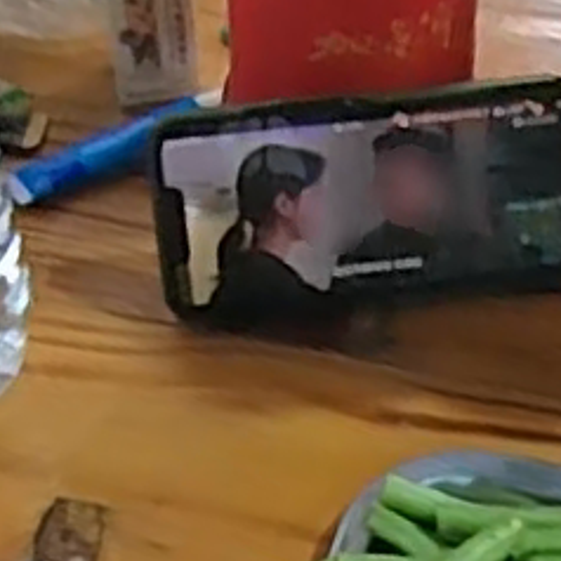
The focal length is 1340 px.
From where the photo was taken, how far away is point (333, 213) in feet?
1.484

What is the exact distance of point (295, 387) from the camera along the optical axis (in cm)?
45.0

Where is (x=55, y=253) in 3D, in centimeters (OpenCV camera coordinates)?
(-8.2, -1.0, 50.0)

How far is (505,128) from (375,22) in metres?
0.058

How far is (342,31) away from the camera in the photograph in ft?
1.430

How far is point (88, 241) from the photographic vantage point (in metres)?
0.509

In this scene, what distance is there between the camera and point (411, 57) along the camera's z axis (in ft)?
1.451

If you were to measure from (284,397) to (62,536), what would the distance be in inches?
3.36

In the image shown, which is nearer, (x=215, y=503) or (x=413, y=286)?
(x=215, y=503)

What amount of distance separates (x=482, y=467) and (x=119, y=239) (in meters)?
0.178

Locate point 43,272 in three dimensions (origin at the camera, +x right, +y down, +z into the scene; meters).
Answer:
(-0.084, -0.003, 0.489)

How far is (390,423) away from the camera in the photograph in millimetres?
434

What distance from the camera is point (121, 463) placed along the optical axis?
1.409ft

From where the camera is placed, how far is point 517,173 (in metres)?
0.456

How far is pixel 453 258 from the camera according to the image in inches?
18.19

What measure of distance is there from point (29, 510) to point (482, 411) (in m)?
0.148

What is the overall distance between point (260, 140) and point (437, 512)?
13.8 centimetres

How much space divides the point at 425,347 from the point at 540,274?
4.9 centimetres

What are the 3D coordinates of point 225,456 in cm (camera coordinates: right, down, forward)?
(-1.8, 5.6, 43.0)
